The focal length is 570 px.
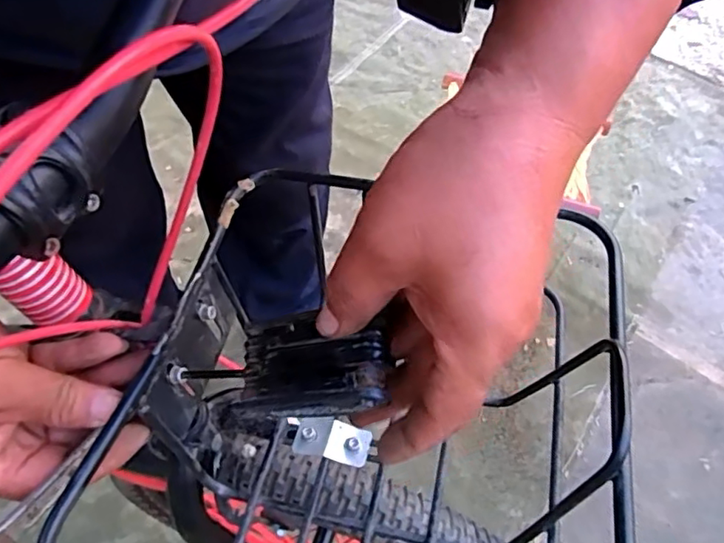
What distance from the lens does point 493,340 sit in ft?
0.64

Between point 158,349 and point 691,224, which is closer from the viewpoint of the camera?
point 158,349

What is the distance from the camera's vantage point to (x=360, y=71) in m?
1.45

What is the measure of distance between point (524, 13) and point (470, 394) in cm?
13.4

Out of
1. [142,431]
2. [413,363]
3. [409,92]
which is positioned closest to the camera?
[413,363]

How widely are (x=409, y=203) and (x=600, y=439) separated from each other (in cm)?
92.2

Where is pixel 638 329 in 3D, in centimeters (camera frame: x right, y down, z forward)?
(54.9, 11.4, 110.3)

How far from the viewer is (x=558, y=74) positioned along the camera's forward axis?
183 mm

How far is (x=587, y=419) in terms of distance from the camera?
992 millimetres

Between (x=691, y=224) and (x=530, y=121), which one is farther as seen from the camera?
(x=691, y=224)

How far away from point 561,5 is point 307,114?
18.29 inches

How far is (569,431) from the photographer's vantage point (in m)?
0.99

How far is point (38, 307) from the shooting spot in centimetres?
30.2

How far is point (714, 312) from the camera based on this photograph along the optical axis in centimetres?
111.6

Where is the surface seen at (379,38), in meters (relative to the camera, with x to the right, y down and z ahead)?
(0.049, -0.622, 1.523)

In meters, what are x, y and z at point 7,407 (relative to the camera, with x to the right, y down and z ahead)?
(-0.160, 0.061, 0.264)

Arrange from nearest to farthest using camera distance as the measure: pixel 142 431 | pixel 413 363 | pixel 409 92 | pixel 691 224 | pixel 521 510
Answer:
pixel 413 363
pixel 142 431
pixel 521 510
pixel 691 224
pixel 409 92

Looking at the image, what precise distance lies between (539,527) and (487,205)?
190mm

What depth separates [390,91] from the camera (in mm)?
1413

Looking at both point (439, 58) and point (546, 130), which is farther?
point (439, 58)

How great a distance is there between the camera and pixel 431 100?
1415 mm

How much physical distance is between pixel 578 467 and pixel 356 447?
721 mm

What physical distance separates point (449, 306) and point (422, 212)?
0.03 metres
